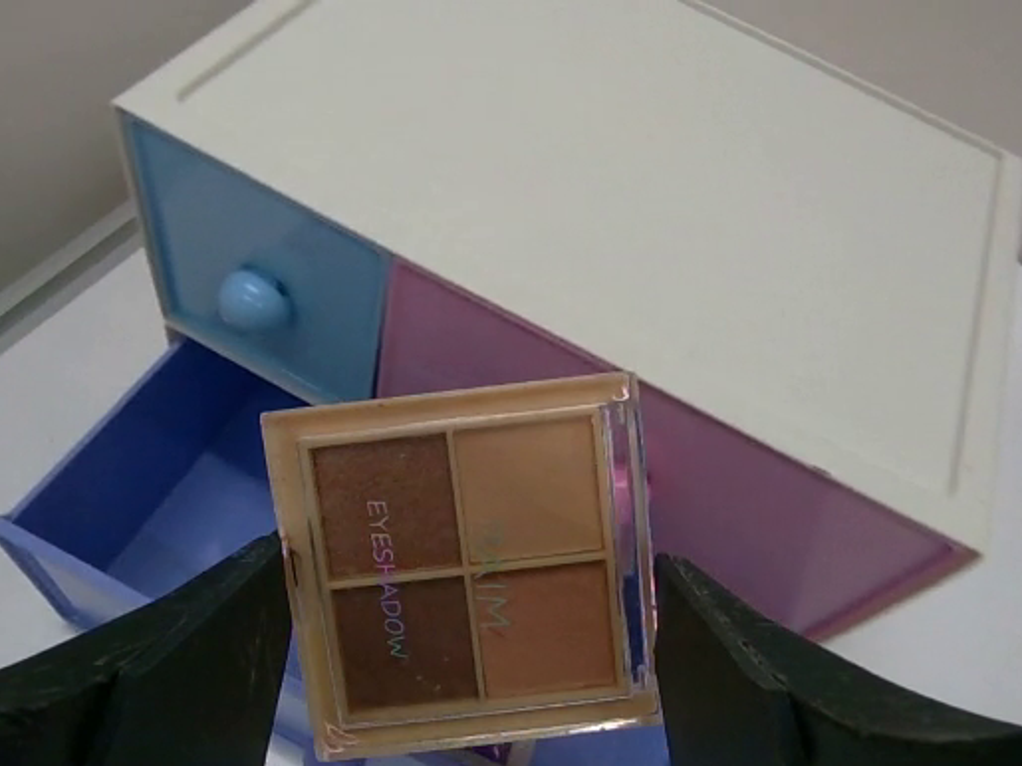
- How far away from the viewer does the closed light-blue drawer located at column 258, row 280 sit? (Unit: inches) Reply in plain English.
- The z-distance from the camera to the closed light-blue drawer located at column 258, row 280 is 8.3 inches.
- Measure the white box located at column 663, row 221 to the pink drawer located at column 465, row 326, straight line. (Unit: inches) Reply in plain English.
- distance from the white box to the pink drawer located at column 465, row 326 is roughly 2.5 inches
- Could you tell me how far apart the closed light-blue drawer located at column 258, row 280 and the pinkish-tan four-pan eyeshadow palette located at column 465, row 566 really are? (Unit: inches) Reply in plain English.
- Going straight from the closed light-blue drawer located at column 258, row 280 to the pinkish-tan four-pan eyeshadow palette covers 4.5 inches.
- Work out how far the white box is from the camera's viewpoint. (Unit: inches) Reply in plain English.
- Looking through the camera, the white box is about 8.2 inches away.
